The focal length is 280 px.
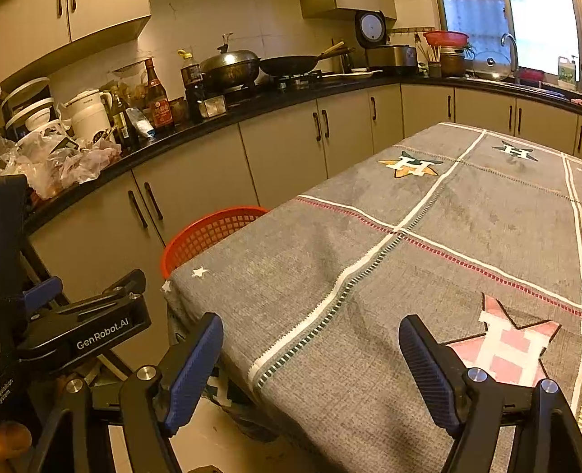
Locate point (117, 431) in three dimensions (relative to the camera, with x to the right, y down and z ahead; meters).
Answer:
(-0.722, 0.770, 0.735)

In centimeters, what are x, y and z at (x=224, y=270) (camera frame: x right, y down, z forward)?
(-6.4, 3.2, 25.8)

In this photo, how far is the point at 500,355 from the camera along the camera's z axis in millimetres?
129

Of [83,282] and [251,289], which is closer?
[251,289]

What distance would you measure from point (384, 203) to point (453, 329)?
7.12 inches

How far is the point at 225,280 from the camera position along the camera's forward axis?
246mm

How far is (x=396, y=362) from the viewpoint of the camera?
0.147m

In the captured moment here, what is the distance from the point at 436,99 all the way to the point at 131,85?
1621 mm

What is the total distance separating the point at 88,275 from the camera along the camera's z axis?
2.273 feet

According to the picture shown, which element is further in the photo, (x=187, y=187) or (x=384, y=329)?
(x=187, y=187)

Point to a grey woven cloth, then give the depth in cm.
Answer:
[473,220], 25.0 cm

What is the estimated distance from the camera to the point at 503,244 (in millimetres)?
212

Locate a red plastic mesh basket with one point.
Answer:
(207, 231)

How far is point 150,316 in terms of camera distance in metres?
0.887

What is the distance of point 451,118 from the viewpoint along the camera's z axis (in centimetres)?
130.5

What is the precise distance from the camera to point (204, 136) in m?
0.826

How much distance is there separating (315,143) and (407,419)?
1163mm

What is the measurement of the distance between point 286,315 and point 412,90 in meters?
1.690

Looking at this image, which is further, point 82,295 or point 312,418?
point 82,295
